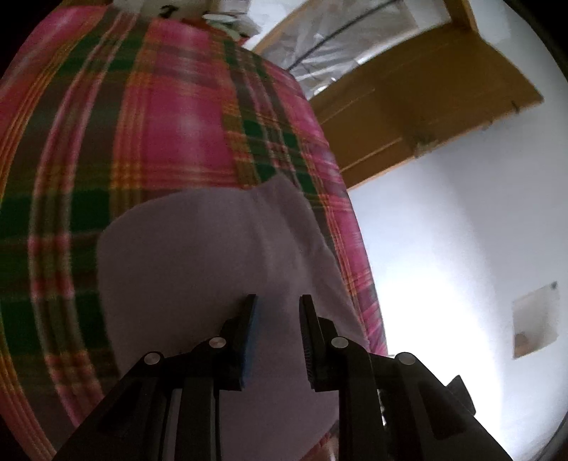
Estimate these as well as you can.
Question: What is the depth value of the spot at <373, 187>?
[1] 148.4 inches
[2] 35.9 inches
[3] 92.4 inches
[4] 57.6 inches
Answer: [4]

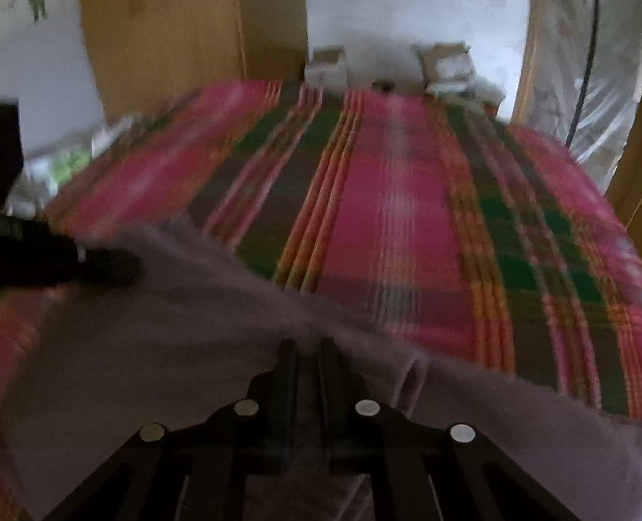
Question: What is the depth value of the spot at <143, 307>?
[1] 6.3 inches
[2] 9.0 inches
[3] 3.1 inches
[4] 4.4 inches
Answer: [1]

